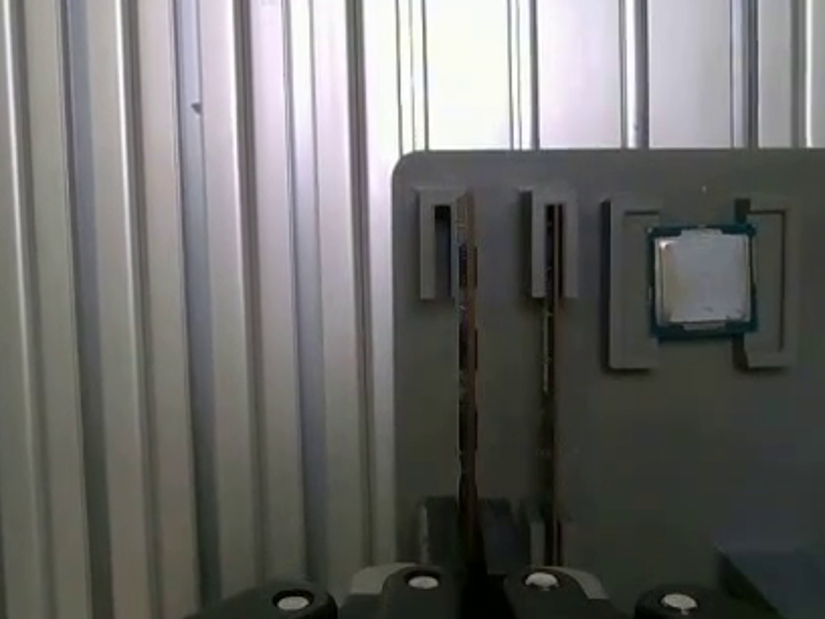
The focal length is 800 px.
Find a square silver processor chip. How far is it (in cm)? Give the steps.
Position in the image: (700, 261)
Opposite edges: (701, 228), (704, 333)
Apparent span = sqrt((704 - 701)^2 + (333 - 228)^2) = 105 px
Real span: about 3.6 cm
Distance from the camera = focal length * real span / apparent span = 800 * 3.6 / 105 = 27.4 cm
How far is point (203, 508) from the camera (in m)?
0.289
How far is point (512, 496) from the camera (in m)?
0.284
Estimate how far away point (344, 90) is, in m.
0.280
